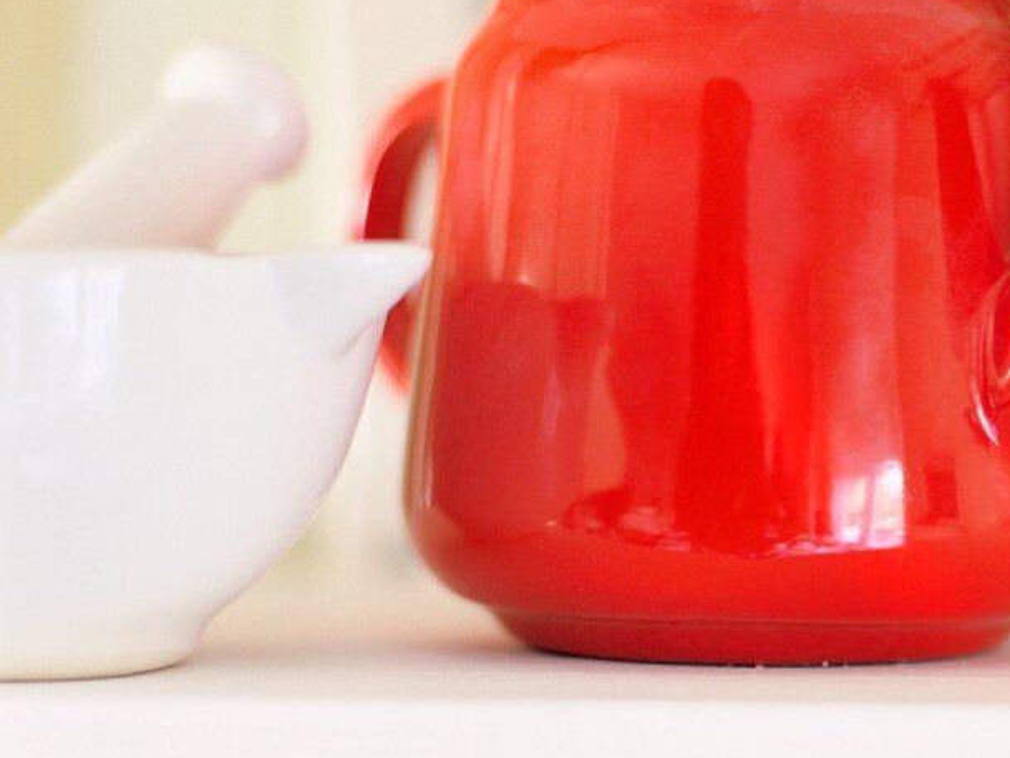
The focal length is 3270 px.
Kindly provide the distance between the teapot base seen at x=755, y=641 and the teapot handle seen at x=392, y=201.
A) 173mm
B) 256mm
Answer: A) 173mm
what is distance of the teapot base to the camera
A) 718mm
B) 1114mm
Answer: A) 718mm
How far into the scene is the teapot handle, counting from the camera?
A) 1620mm
B) 3203mm
C) 414mm
D) 819mm
Answer: D) 819mm
The red enamel teapot: less than 1000mm from camera?
A) Yes
B) No
Answer: A) Yes
